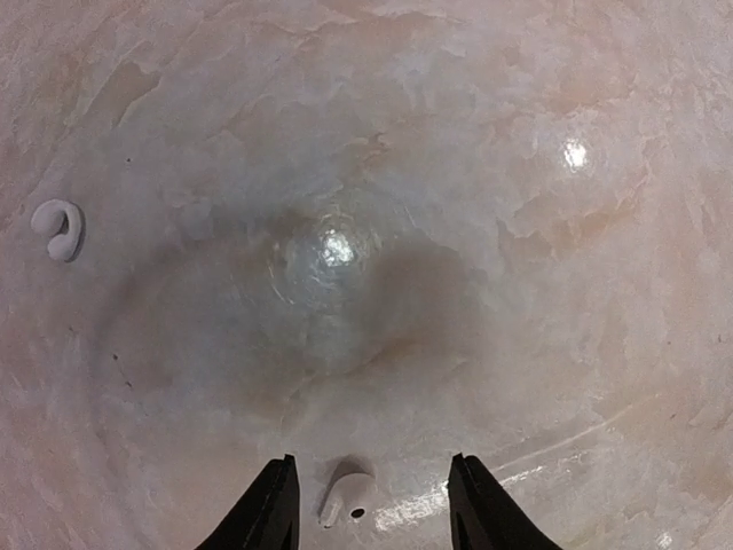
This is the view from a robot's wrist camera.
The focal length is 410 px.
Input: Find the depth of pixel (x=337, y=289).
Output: Roughly 14.8 cm from the viewpoint.
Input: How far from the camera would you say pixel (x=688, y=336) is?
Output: Looks like 14.4 cm.
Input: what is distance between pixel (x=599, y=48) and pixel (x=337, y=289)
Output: About 16.2 cm, straight-line.
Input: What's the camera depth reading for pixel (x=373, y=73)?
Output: Somewhere near 14.8 cm.
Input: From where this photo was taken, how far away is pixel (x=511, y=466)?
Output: 14.6 cm.
